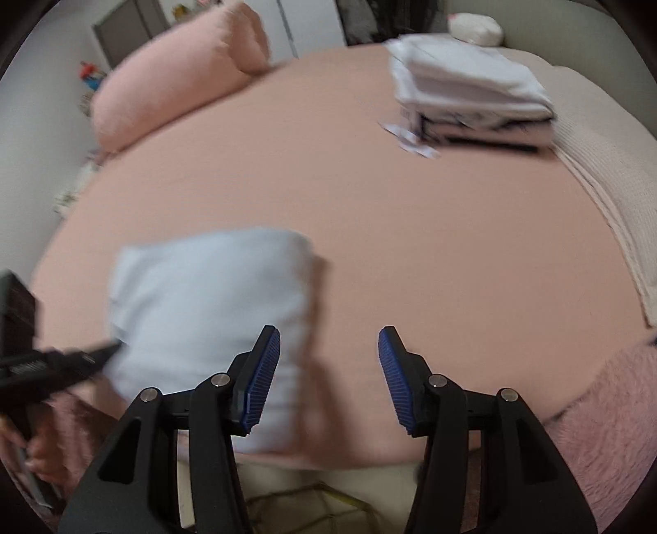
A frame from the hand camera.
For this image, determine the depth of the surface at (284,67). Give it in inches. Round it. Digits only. 28
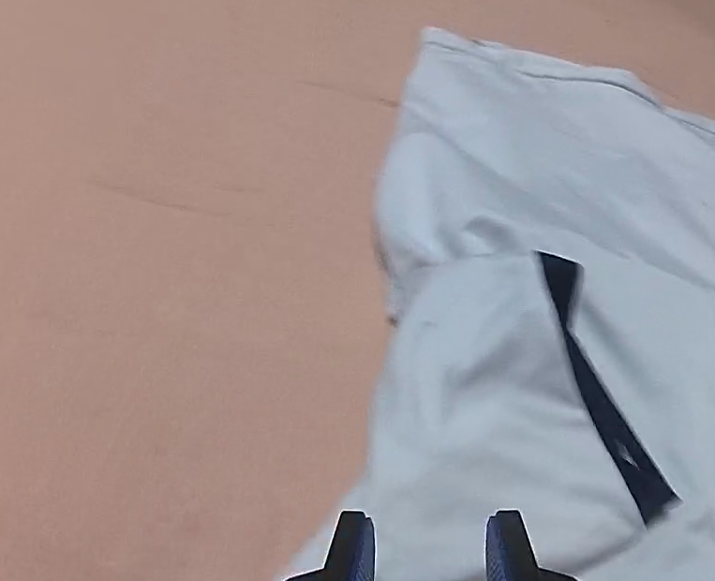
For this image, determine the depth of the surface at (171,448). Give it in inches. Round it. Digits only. 7
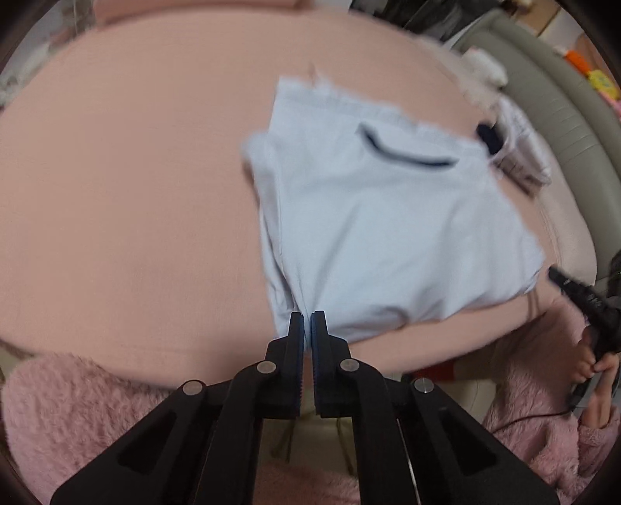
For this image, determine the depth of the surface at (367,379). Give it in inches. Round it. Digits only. 3
